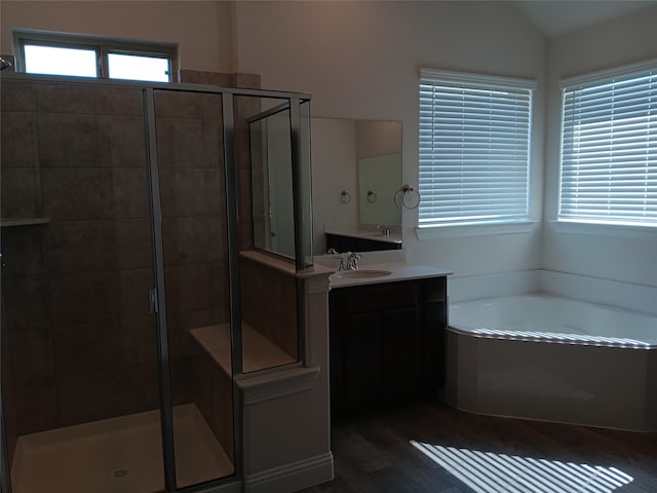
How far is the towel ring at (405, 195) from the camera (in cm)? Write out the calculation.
Edges: (393, 197), (420, 197)
Actual size ≈ 19.9 cm
Apparent size = 420 - 393 = 27 px
Focal length ≈ 510 px
Depth = focal length * actual size / apparent size = 510 * 19.9 / 27 = 375.9 cm
